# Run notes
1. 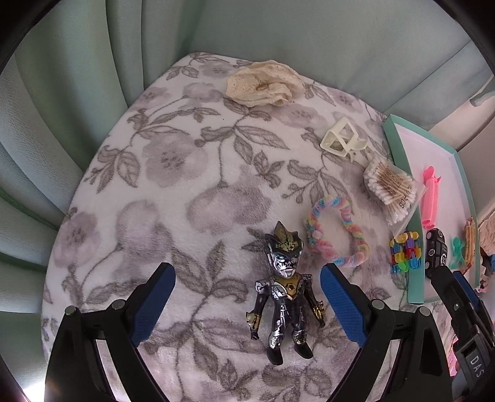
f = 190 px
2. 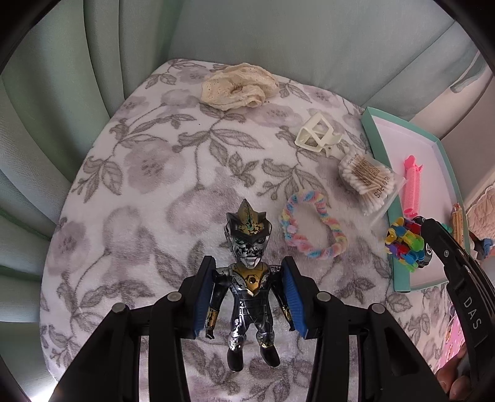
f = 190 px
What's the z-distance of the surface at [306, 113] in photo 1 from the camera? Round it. The distance from the camera to the surface at [306, 113] in photo 1 is 0.23 m.
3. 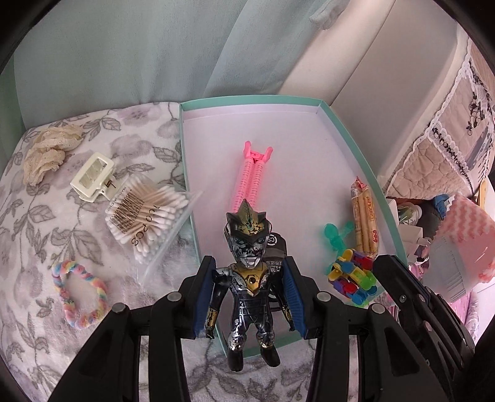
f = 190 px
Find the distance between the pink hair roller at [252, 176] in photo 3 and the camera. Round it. The camera is separated from the pink hair roller at [252, 176] in photo 3 by 0.19 m.
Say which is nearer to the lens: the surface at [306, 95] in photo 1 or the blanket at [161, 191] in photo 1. The nearer to the camera, of the surface at [306, 95] in photo 1 and the blanket at [161, 191] in photo 1, is the blanket at [161, 191] in photo 1.
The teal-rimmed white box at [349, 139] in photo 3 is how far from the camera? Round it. Along the camera's viewing axis, the teal-rimmed white box at [349, 139] in photo 3 is 0.24 m out.
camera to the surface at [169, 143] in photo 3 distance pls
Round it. The surface at [169, 143] in photo 3 lies at roughly 0.23 m from the camera.
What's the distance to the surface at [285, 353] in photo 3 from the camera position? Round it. The surface at [285, 353] in photo 3 has a depth from the camera of 0.15 m.
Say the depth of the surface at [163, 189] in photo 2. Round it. The surface at [163, 189] in photo 2 has a depth from the camera of 0.17 m.
